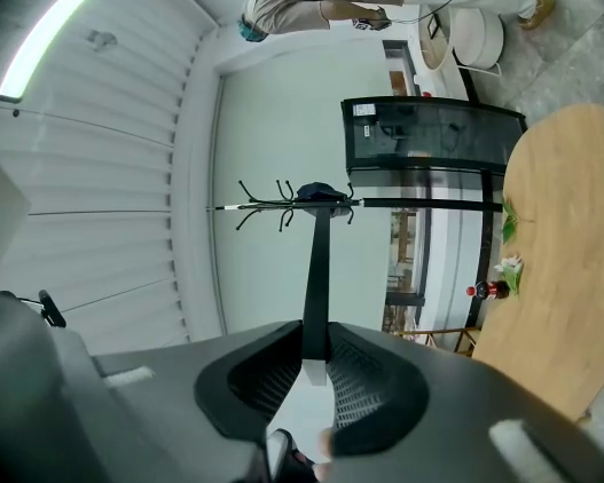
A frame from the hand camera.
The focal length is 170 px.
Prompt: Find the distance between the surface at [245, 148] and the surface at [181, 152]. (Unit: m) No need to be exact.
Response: 0.8 m.

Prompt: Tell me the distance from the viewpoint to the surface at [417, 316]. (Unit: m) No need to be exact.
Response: 1.4 m.

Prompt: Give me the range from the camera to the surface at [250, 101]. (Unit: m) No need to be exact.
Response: 1.6 m.

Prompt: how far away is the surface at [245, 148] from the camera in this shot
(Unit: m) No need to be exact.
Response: 1.7 m.

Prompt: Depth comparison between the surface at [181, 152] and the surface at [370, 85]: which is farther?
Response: The surface at [181, 152].

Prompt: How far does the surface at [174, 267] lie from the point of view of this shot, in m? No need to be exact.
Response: 1.9 m.

